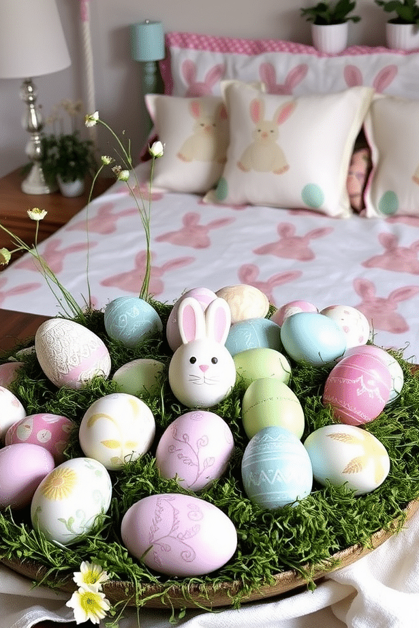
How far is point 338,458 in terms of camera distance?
3.15ft

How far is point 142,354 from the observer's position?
3.86ft

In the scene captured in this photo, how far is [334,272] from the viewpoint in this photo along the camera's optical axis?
2.08m

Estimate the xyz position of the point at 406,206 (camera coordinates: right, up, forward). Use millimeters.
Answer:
(541, 296, 2385)

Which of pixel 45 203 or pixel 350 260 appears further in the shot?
pixel 45 203

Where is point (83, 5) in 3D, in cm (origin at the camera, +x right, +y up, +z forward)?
(-44, 108, 302)

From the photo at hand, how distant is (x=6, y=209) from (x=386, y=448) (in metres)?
2.12

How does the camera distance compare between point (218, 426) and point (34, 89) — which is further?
point (34, 89)

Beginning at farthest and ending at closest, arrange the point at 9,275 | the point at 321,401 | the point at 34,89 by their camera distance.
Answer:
the point at 34,89 > the point at 9,275 > the point at 321,401

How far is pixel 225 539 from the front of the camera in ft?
2.93

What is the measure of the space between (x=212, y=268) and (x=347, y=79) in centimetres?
89

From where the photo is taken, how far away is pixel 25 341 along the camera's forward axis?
4.37 ft

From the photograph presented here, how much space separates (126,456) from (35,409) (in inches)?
6.9

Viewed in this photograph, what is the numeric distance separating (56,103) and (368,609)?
2.71m

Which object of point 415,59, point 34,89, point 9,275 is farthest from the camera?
point 34,89

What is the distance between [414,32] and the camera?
104 inches

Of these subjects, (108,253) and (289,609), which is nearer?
(289,609)

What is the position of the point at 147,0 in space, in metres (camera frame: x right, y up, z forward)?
(-0.22, 1.09, 2.98)

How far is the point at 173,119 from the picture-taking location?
8.79 feet

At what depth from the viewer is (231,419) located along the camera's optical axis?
1045 millimetres

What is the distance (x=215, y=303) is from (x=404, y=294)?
957mm

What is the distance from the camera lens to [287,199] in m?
2.48

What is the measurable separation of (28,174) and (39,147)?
103 millimetres
